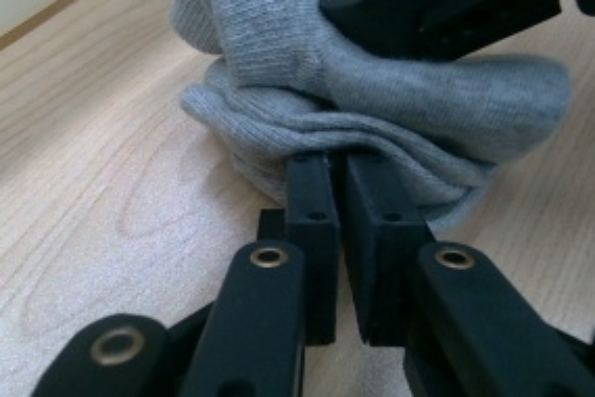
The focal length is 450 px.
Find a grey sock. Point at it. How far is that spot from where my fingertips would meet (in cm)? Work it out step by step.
Where the fingertips would meet: at (331, 187), depth: about 11.2 cm
Grey sock: at (391, 109), depth: about 8.5 cm
Ahead = object depth - fingertip depth = 8.5 - 11.2 = -2.7 cm
Right of the fingertips: about 0.9 cm
Down from the fingertips: about -1.6 cm
Distance = sqrt(ahead^2 + right^2 + down^2) = sqrt((-2.7)^2 + 0.9^2 + (-1.6)^2) = 3.3 cm
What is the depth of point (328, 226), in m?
0.069
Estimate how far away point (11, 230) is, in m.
0.113
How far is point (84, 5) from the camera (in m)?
0.159
